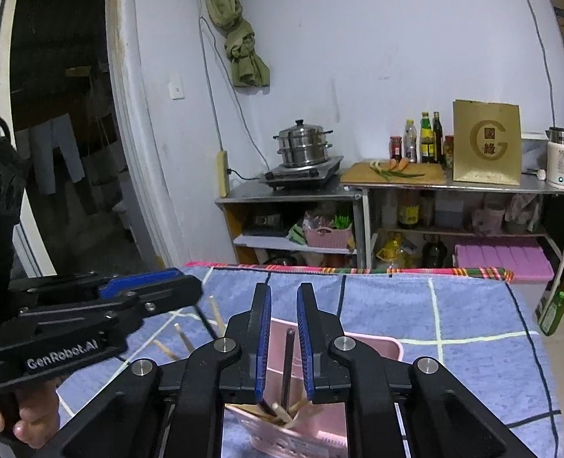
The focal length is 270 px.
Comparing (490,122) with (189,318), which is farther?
(490,122)

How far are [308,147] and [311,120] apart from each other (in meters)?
0.352

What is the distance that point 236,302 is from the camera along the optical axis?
1.697 ft

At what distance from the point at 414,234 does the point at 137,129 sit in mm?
1500

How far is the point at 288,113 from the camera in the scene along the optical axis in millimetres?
1527

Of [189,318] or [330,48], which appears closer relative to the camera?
[189,318]

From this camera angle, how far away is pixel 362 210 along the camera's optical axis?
109.4cm

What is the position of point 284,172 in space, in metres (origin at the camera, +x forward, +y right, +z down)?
(1.237, 0.013, -0.260)

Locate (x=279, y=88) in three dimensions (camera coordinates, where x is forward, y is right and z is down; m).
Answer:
(1.479, -0.017, -0.851)

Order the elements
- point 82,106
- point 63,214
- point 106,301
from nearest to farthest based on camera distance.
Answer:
point 106,301, point 82,106, point 63,214

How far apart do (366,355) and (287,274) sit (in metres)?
0.493

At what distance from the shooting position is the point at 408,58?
1083 millimetres

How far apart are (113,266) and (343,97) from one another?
2.530 meters

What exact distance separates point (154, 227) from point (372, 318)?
112.6 centimetres

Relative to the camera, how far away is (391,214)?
4.425 feet

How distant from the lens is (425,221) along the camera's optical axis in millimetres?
1284

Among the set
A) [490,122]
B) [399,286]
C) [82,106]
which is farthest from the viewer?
[82,106]

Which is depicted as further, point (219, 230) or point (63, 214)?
point (63, 214)

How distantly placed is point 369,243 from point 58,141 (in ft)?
8.913

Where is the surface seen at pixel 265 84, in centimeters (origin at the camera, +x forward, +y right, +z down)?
(146.7, -10.2, -87.1)

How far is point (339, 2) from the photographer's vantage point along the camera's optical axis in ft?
3.559

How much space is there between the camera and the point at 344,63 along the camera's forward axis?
125.4cm

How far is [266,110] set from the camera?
5.172 feet
